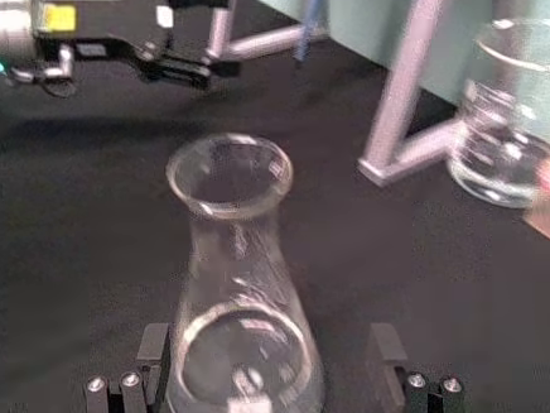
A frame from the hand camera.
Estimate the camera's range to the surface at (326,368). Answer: 11.4 in, roughly.
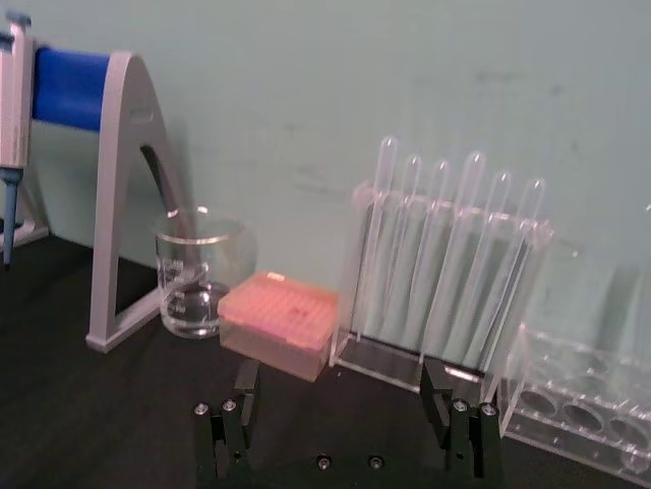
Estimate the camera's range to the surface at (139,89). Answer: 14.0 in, roughly.
